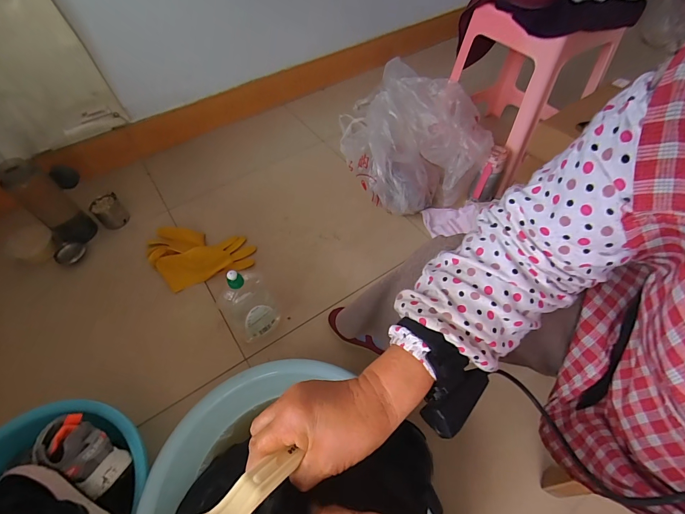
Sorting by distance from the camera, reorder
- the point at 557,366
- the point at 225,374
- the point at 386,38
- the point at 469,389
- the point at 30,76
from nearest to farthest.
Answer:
the point at 469,389
the point at 557,366
the point at 225,374
the point at 30,76
the point at 386,38

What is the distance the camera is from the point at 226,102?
1434 mm

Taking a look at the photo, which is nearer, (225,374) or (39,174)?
(225,374)

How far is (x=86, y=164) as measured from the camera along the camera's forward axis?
1.283m

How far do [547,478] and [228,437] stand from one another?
24.32 inches

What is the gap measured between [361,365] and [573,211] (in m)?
0.663

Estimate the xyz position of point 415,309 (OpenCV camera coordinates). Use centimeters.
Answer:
(6.7, 4.8, 30.5)

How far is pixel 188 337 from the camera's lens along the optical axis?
883 mm

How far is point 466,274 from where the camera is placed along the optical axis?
1.011ft

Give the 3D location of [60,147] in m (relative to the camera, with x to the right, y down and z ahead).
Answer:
(-1.009, -0.392, 1.198)

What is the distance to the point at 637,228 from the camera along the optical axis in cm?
23.1

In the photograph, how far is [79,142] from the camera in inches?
48.36

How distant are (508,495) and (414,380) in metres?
0.554

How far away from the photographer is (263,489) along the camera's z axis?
0.239 metres

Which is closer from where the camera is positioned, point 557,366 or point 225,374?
point 557,366

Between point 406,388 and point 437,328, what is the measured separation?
0.056 metres

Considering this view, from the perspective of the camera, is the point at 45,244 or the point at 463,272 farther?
the point at 45,244

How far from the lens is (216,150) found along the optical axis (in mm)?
1366

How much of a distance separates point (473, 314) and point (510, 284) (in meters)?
0.042

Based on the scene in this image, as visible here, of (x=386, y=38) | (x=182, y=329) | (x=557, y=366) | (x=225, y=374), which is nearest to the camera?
(x=557, y=366)

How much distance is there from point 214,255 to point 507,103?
47.27 inches

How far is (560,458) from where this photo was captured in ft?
1.317

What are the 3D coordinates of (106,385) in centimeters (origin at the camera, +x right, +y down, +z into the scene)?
(-60.4, 32.8, 85.2)
